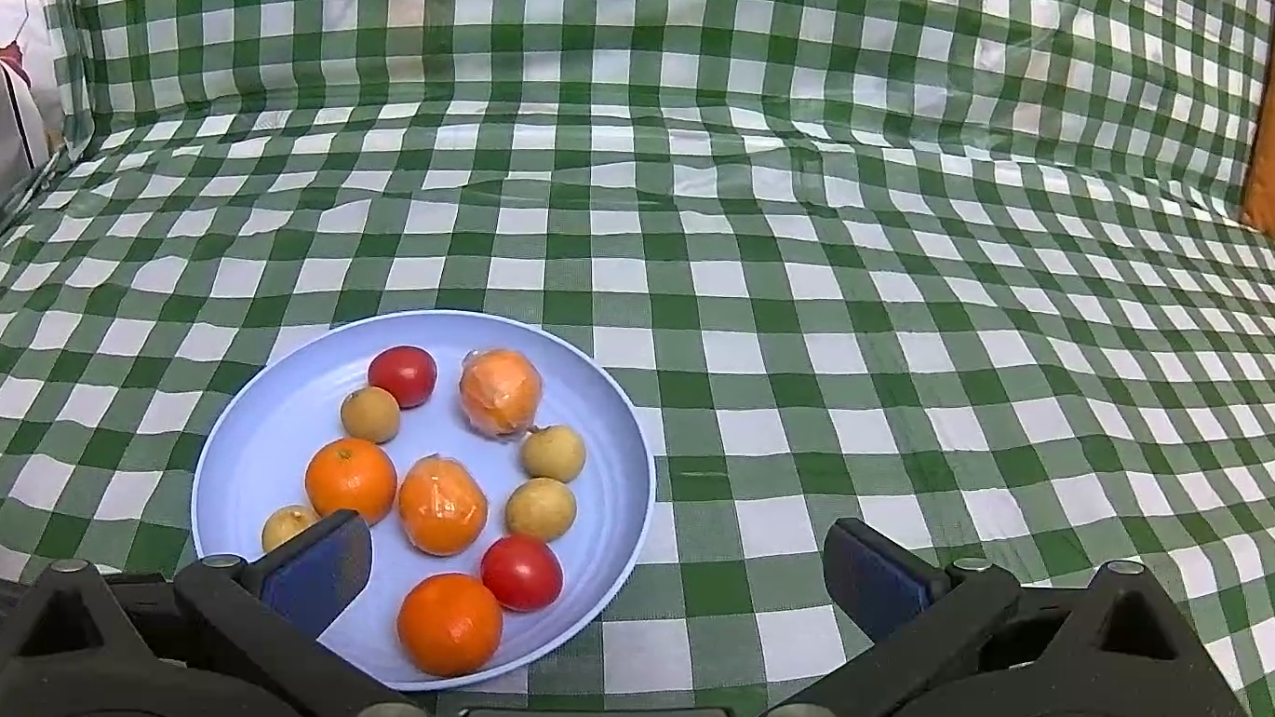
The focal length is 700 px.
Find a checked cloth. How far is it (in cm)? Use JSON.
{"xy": [828, 78], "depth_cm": 59.1}
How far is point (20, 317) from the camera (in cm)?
35.2
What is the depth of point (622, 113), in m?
0.579
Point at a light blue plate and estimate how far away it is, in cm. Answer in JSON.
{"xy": [280, 419], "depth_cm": 31.2}
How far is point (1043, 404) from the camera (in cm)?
35.2
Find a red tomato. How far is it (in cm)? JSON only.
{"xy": [518, 570], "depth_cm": 24.7}
